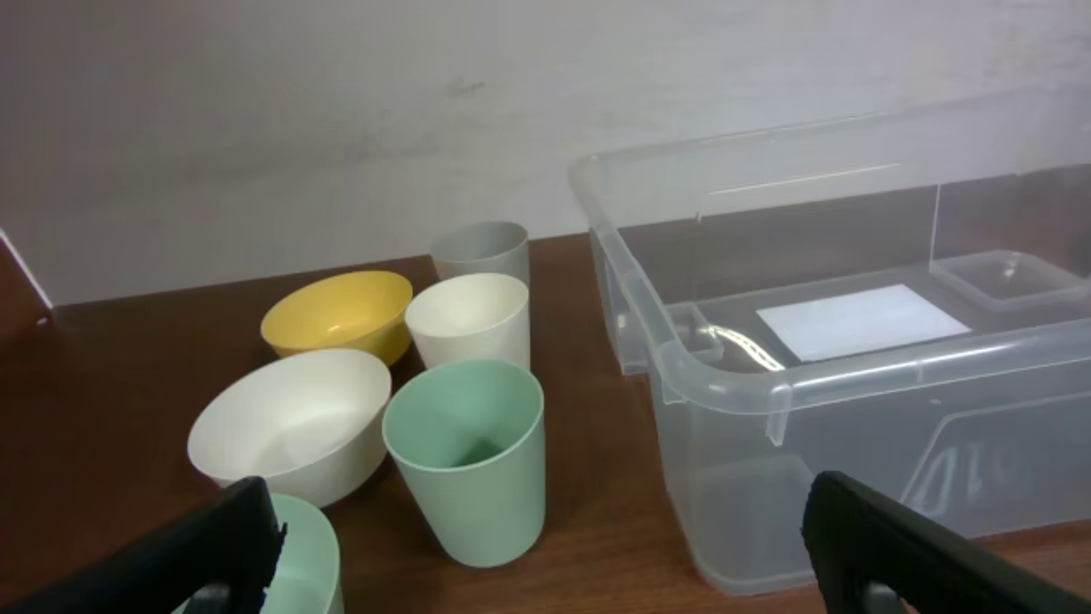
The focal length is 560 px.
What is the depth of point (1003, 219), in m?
0.441
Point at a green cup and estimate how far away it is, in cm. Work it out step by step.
Location: (464, 428)
Edges: (461, 362), (467, 565)
Apparent span = √((467 - 461)² + (565 - 362)²) = 203 px
Physical span ≈ 9.8 cm
Distance from the camera = focal length · physical span / apparent span = 560 · 9.8 / 203 = 27.0 cm
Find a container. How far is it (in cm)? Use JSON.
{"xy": [870, 241], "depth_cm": 44.3}
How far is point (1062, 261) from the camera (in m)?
0.417
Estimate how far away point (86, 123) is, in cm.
53.3
